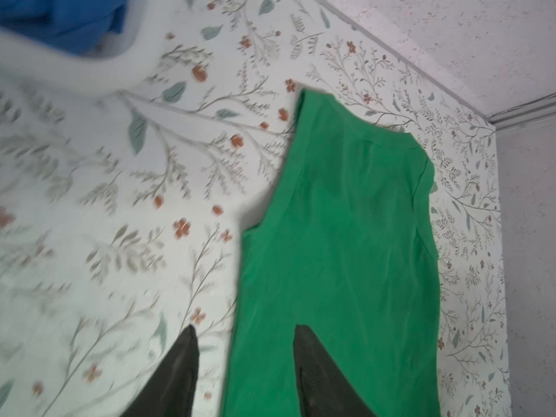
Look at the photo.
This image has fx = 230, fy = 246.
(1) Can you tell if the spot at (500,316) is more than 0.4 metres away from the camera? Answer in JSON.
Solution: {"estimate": true}
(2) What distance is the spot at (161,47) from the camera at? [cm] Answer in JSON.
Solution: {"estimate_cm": 21.5}
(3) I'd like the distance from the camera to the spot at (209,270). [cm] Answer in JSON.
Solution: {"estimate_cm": 22.2}
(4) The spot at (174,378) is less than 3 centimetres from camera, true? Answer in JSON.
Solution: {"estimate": false}
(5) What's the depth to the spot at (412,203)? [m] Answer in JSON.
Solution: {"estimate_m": 0.416}
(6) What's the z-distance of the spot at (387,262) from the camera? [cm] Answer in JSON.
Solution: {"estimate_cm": 37.0}
